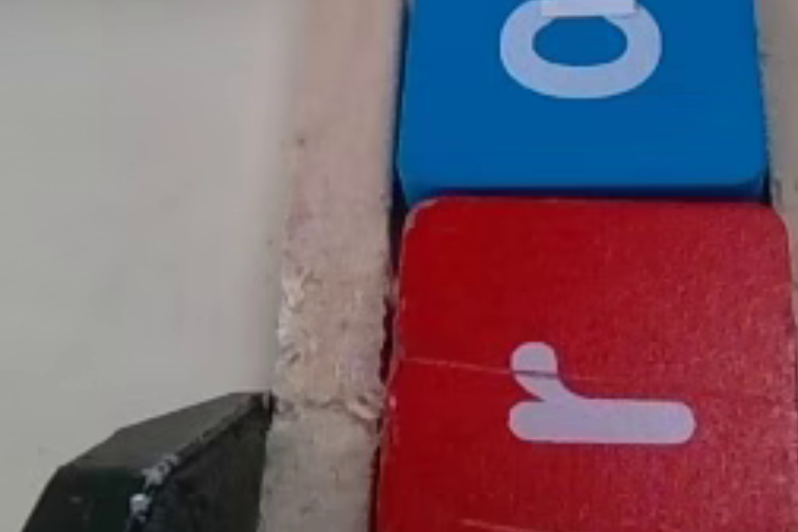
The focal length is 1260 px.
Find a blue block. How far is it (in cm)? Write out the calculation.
Location: (577, 49)
Opposite edges: (405, 61), (757, 57)
Size in the image = √((757 - 405)² + (61 - 57)²) = 352 px
Real size ≈ 3.0 cm
Depth = focal length · real size / size in the image = 1260 · 3.0 / 352 = 10.7 cm
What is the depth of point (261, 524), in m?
0.09
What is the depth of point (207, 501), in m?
0.09
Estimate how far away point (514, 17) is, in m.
0.11
